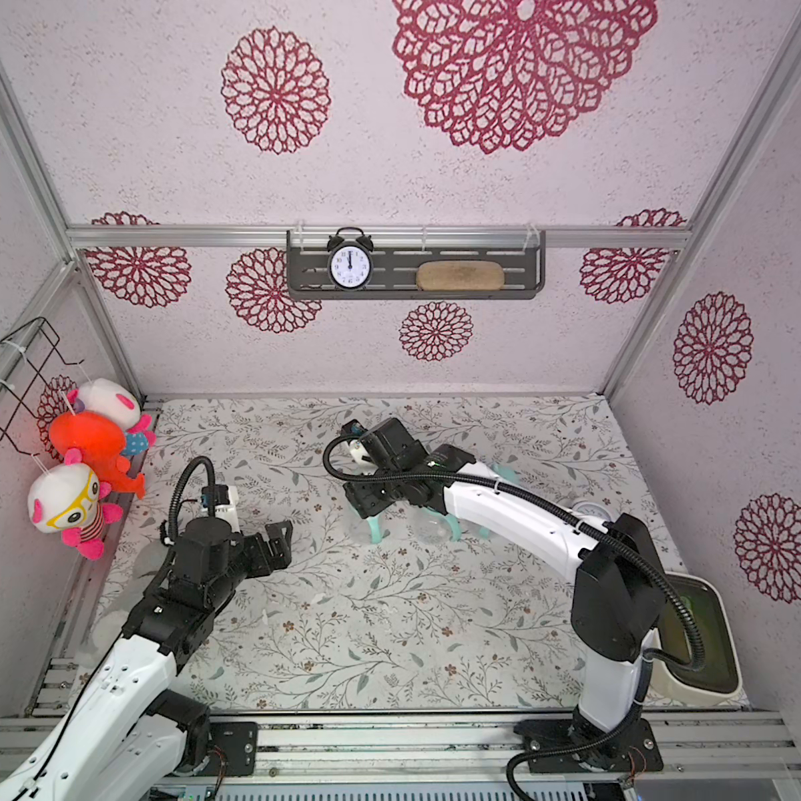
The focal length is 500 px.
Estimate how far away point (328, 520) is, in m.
1.02
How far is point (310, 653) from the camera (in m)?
0.85
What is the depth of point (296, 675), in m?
0.83
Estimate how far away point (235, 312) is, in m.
1.10
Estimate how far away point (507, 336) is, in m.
1.15
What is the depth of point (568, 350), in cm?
118.9
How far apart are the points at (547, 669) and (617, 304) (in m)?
0.77
